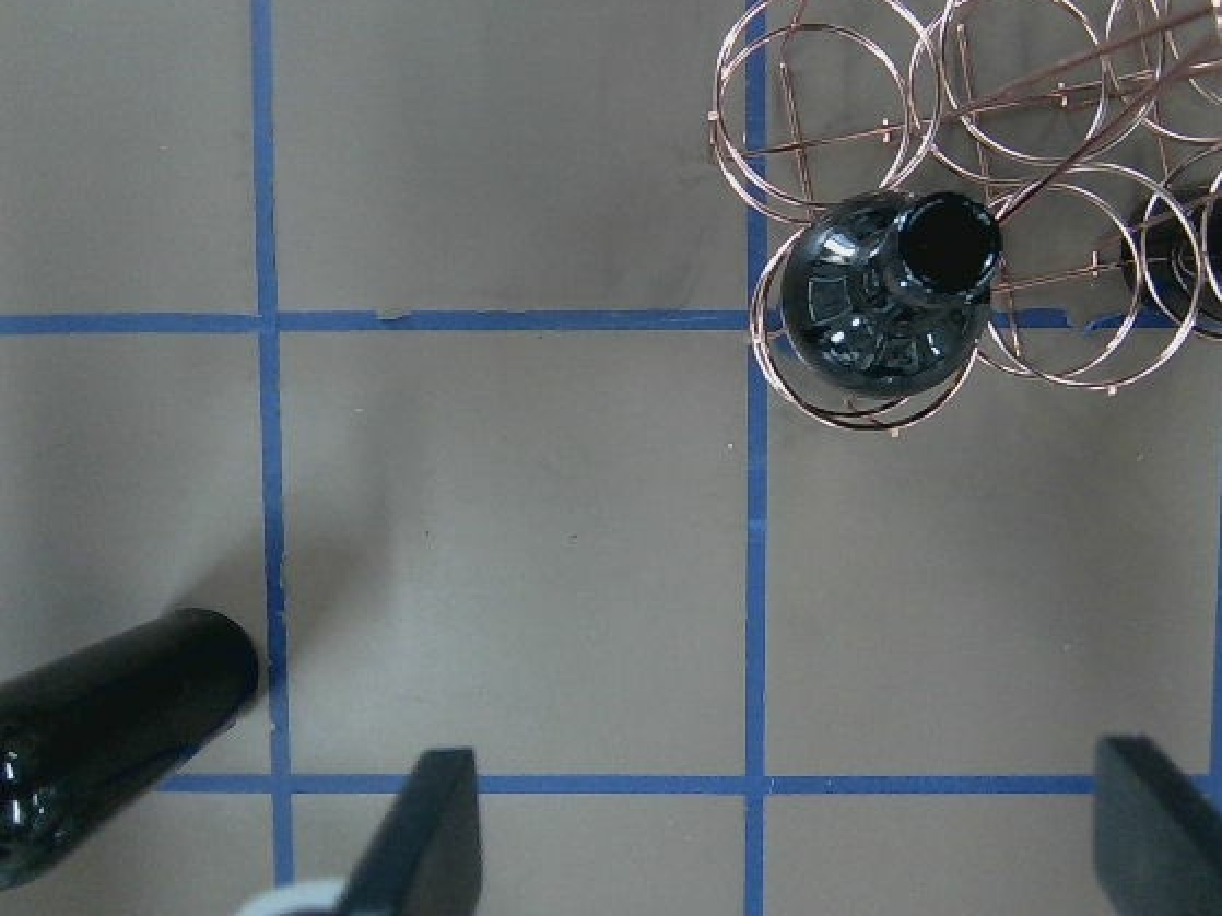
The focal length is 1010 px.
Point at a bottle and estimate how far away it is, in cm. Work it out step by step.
Pixel: (866, 331)
Opposite edges: (885, 397), (893, 191)
Span in the image = sqrt((893 - 885)^2 + (397 - 191)^2) = 206 px
Real span ≈ 6.9 cm
Distance from the camera = focal length * real span / span in the image = 1010 * 6.9 / 206 = 33.8 cm
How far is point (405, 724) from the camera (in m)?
0.52
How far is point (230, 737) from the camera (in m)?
0.52
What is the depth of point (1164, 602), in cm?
50.9
